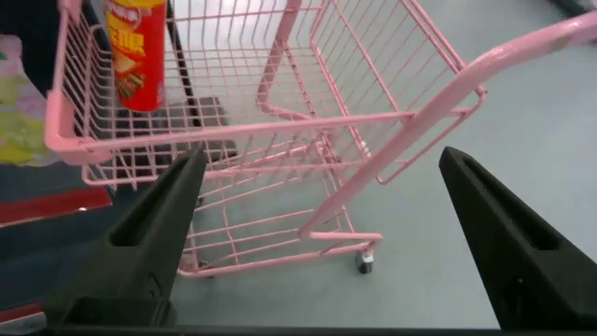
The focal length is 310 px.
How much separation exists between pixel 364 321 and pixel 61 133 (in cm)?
90.2

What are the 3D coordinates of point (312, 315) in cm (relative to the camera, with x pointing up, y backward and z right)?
(-42.8, -90.9, 4.5)

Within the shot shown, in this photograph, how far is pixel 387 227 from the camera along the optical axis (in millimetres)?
1082

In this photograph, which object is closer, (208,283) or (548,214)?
(208,283)

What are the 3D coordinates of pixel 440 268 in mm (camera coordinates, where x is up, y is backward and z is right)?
(-334, -1045, 488)

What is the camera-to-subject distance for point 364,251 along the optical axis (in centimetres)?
95.2

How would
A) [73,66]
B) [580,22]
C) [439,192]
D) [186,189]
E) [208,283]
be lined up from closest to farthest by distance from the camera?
[186,189] → [580,22] → [73,66] → [208,283] → [439,192]

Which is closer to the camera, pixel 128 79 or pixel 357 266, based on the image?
pixel 128 79

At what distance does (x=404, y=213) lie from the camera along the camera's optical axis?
1.114 metres

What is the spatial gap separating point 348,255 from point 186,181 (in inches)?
38.59

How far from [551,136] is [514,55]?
1574 millimetres

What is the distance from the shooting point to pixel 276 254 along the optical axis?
941 mm

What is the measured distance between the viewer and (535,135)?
1.456 meters

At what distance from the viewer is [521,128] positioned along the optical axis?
146.5 cm

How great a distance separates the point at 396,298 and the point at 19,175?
97.9 cm

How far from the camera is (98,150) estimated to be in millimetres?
296

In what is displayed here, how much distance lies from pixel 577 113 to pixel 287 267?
5.572ft

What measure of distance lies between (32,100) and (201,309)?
0.672 metres

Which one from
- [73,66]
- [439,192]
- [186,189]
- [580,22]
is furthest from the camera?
[439,192]

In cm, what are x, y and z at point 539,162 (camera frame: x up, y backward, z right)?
(3.1, -137.5, 108.4)

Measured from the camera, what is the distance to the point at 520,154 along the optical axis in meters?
1.381

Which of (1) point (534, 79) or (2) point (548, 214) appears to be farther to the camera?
(1) point (534, 79)

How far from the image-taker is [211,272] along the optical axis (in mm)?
810
